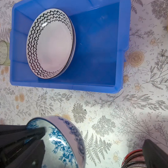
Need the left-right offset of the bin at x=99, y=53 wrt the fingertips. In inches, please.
Right by 0.8 inches
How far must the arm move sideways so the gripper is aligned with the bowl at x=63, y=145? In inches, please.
Left by 2.2 inches
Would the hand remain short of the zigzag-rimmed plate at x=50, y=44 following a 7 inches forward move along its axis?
Yes
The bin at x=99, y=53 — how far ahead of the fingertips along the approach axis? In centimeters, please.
25.3 centimeters
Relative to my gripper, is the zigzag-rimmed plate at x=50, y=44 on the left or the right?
Left
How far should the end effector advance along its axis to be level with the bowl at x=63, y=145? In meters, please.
0.066 meters
